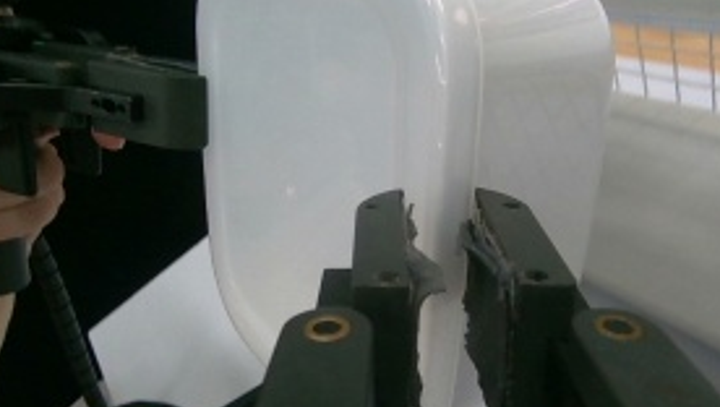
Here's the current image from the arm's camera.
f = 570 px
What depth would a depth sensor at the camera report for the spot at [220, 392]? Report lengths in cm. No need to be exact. Depth: 42 centimeters.
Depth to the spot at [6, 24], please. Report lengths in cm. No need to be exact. The spot at [6, 24] sits about 24 centimeters away.
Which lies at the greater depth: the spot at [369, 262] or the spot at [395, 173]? That's the spot at [395, 173].
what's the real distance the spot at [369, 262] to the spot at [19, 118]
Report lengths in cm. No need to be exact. About 17 centimeters apart.
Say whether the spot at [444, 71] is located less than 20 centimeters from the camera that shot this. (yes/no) Yes
